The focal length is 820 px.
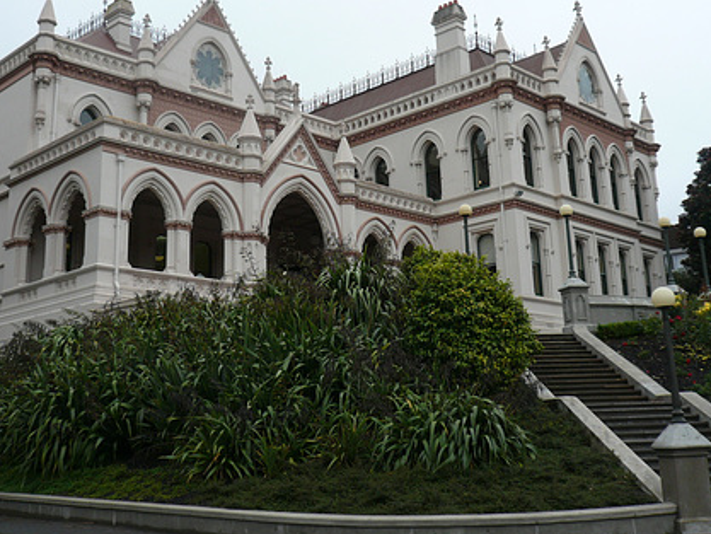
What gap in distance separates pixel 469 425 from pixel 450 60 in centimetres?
2319

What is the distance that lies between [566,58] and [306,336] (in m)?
23.9

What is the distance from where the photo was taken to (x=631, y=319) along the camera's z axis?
21504mm

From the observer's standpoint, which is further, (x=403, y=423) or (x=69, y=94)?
(x=69, y=94)

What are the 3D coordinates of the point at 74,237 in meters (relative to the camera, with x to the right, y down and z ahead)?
(-8.93, -0.92, 25.78)

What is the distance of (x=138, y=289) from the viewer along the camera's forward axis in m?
21.6

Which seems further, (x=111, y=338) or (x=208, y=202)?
(x=208, y=202)

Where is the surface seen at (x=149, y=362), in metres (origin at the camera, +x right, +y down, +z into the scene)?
(-3.51, 1.62, 13.94)

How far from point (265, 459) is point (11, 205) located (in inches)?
674

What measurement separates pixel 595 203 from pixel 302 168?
13.6m

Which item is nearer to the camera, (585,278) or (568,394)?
(568,394)

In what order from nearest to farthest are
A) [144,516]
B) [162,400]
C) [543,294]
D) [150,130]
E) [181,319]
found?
[144,516]
[162,400]
[181,319]
[150,130]
[543,294]

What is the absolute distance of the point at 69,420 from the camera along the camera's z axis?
42.5 feet

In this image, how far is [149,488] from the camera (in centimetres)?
1157

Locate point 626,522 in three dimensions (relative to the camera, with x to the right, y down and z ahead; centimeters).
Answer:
(325, 306, 1002)

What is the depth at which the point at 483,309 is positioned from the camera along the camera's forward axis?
14.8m

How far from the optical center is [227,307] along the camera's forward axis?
1553 centimetres

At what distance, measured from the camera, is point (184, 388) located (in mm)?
12520

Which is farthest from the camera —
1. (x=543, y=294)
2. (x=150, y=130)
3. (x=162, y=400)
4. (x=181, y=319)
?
(x=543, y=294)

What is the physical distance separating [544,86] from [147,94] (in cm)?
1526

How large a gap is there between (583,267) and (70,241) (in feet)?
62.0

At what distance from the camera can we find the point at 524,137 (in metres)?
31.2

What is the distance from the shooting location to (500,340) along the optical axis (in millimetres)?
14635
